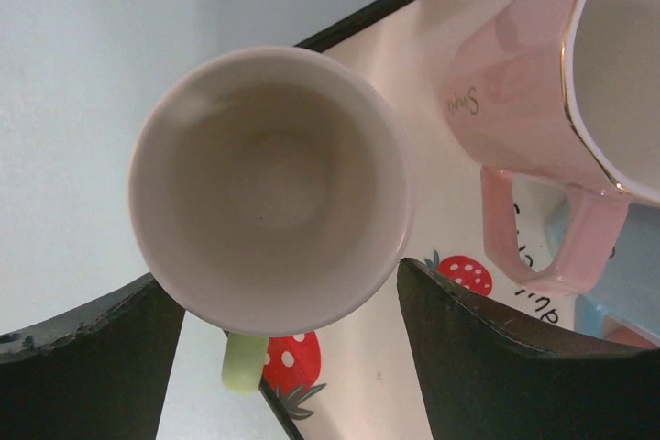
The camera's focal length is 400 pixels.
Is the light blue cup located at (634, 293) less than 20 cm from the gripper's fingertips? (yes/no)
yes

